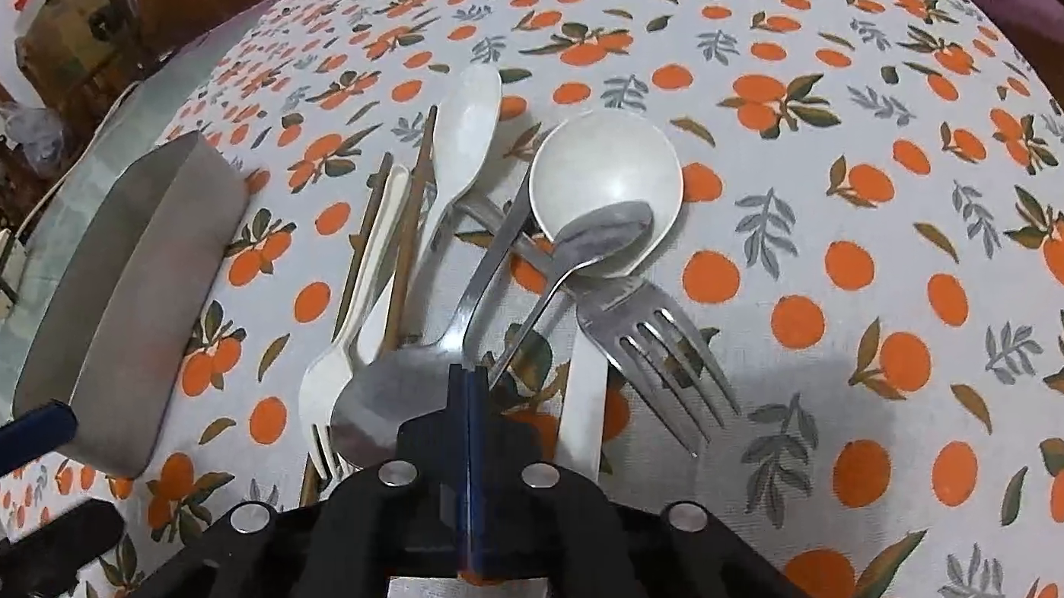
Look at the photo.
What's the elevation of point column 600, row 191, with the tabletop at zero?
Approximately 15 millimetres.
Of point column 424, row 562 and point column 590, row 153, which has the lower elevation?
Point column 590, row 153.
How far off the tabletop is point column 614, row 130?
Approximately 25 millimetres.
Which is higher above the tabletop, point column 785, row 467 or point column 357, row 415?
Point column 357, row 415.
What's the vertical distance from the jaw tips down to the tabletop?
Approximately 20 millimetres.
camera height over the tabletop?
Approximately 138 millimetres.
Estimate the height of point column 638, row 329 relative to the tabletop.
Approximately 21 millimetres.
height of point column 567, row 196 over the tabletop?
Approximately 17 millimetres.
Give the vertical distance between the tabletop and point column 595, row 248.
Approximately 15 millimetres.
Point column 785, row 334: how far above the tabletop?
Approximately 0 millimetres.
